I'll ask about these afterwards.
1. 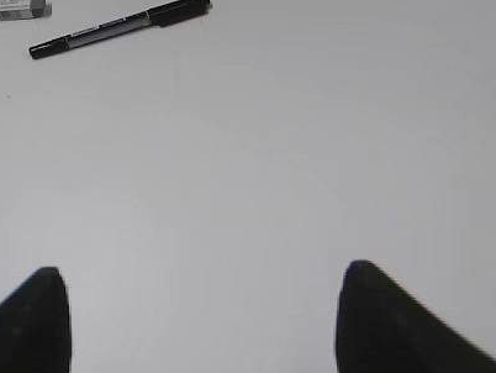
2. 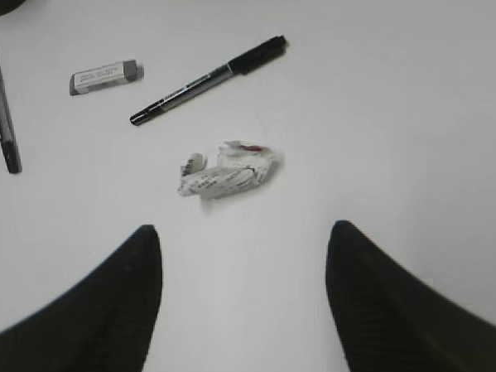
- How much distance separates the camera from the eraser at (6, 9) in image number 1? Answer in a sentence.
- The estimated depth of the eraser at (6, 9) in image number 1 from the camera is 44.0 cm.
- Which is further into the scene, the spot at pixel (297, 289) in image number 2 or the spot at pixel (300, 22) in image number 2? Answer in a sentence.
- Of the spot at pixel (297, 289) in image number 2 and the spot at pixel (300, 22) in image number 2, the more remote from the camera is the spot at pixel (300, 22) in image number 2.
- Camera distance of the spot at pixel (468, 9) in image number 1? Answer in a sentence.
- The distance from the camera to the spot at pixel (468, 9) in image number 1 is 46.7 cm.
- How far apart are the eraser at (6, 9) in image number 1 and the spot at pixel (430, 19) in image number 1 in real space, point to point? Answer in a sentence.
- The vector from the eraser at (6, 9) in image number 1 to the spot at pixel (430, 19) in image number 1 has a length of 31.3 cm.
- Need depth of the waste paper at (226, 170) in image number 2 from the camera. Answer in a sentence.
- The waste paper at (226, 170) in image number 2 has a depth from the camera of 28.4 cm.
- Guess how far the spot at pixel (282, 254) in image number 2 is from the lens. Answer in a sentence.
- The spot at pixel (282, 254) in image number 2 lies at roughly 27.9 cm from the camera.
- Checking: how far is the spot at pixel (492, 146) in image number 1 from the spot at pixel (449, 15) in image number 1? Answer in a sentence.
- The spot at pixel (492, 146) in image number 1 and the spot at pixel (449, 15) in image number 1 sit about 11.6 cm from each other.
